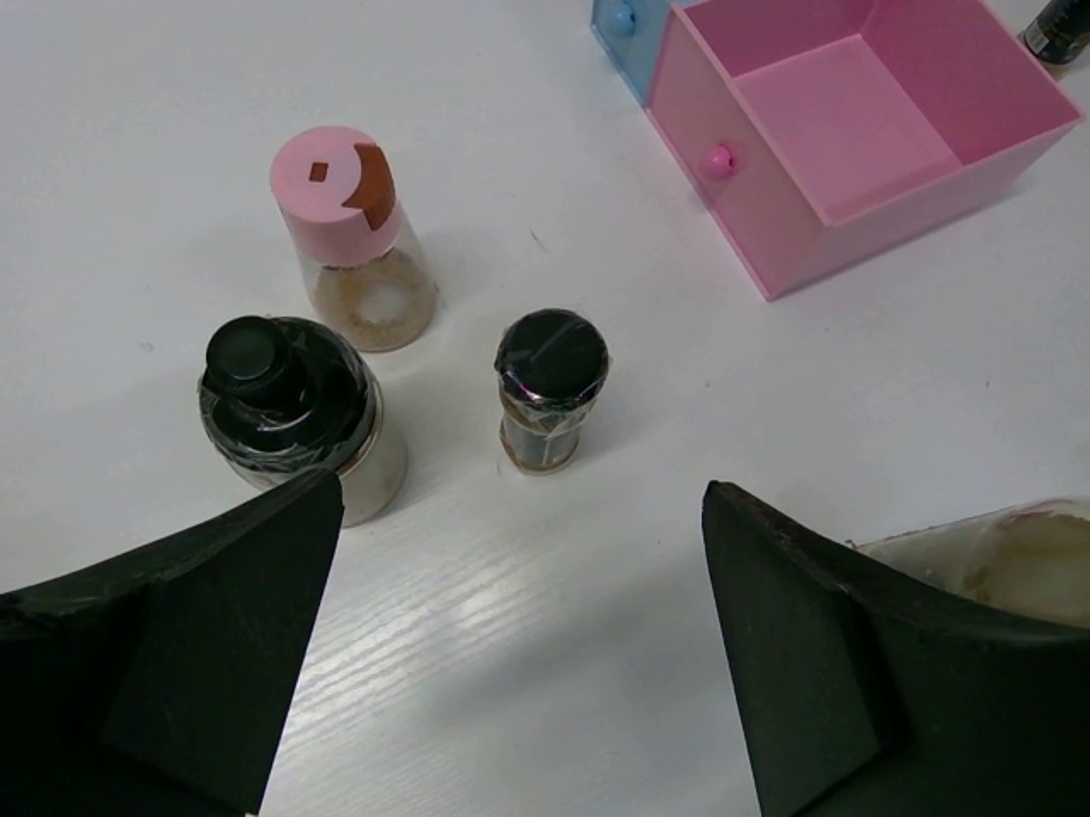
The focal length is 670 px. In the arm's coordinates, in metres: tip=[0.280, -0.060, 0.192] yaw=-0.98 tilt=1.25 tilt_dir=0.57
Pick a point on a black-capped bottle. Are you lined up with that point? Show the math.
Black-capped bottle: pixel (290, 395)
Spot straight below the gripper: (513, 584)
Error right in the image: about -0.074 m
Error up in the image: about 0.044 m
Image right, in the arm's axes = (cos(yaw), sin(yaw)) = (cos(-0.98), sin(-0.98)) = (0.557, -0.830)
Image up, in the arm's axes = (-sin(yaw), cos(yaw)) = (0.830, 0.557)
Move = error right * image right + error up * image up = -0.074 * (0.557, -0.830) + 0.044 * (0.830, 0.557) = (-0.005, 0.086) m
Target = tip + move = (0.280, -0.060) + (-0.005, 0.086) = (0.275, 0.026) m
Length of the move = sqrt((-0.005)^2 + 0.086^2) = 0.086 m
Lined up (within 0.02 m)? 0.086 >= 0.02, so no
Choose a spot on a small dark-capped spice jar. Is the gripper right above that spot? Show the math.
Small dark-capped spice jar: pixel (554, 356)
Spot straight below the gripper: (513, 584)
Error right in the image: about 0.012 m
Error up in the image: about 0.069 m
Image right, in the arm's axes = (cos(yaw), sin(yaw)) = (cos(-0.98), sin(-0.98)) = (0.557, -0.830)
Image up, in the arm's axes = (-sin(yaw), cos(yaw)) = (0.830, 0.557)
Move = error right * image right + error up * image up = 0.012 * (0.557, -0.830) + 0.069 * (0.830, 0.557) = (0.064, 0.028) m
Target = tip + move = (0.280, -0.060) + (0.064, 0.028) = (0.344, -0.032) m
Length of the move = sqrt(0.064^2 + 0.028^2) = 0.070 m
Lined up (within 0.02 m)? 0.070 >= 0.02, so no
